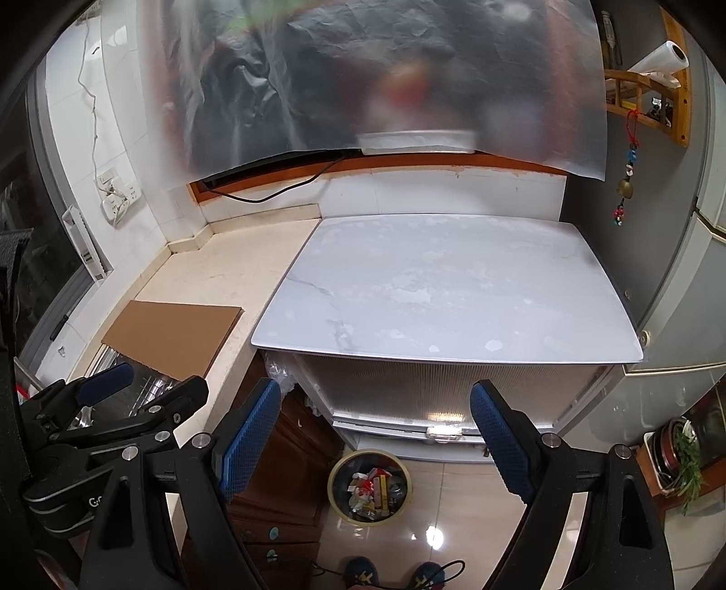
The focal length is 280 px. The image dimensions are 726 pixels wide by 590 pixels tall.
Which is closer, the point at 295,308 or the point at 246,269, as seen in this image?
the point at 295,308

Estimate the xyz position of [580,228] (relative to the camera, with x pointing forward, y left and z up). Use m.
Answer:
(0.614, -0.584, 0.235)

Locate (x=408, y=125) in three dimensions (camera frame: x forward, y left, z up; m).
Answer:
(0.517, -0.074, 0.408)

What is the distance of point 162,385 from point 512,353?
0.644 meters

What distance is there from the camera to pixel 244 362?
0.465 meters

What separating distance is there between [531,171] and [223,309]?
2.674 feet

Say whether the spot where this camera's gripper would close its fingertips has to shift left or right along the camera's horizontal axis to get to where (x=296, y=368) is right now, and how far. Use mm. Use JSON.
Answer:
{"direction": "left", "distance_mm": 171}

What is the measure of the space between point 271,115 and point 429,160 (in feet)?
1.325

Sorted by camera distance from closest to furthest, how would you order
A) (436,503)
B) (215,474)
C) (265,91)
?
(215,474) < (265,91) < (436,503)

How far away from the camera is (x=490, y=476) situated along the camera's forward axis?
946 mm

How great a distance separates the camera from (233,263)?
2.266 ft

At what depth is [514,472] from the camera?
74 mm

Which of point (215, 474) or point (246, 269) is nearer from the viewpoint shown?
point (215, 474)

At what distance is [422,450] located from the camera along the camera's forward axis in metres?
1.018

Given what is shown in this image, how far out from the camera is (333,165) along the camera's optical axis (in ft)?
2.147

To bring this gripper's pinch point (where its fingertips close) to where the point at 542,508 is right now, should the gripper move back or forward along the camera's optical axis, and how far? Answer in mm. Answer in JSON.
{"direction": "back", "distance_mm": 80}

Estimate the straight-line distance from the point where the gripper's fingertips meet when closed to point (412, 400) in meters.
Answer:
0.538

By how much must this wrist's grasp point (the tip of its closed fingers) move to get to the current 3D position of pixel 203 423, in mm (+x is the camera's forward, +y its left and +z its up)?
(226, 272, -140)

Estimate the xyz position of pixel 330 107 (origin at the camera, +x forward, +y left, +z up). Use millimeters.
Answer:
(498, 101, 454)

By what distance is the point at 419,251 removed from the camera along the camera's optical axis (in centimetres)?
61.3

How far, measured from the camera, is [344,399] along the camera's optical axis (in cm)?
70.0

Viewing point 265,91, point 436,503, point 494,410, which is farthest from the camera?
point 436,503

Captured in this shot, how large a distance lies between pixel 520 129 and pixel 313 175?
542mm

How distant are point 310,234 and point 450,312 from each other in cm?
44.9

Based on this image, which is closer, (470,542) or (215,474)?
(215,474)

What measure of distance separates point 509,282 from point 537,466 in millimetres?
505

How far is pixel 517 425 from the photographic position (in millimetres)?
85
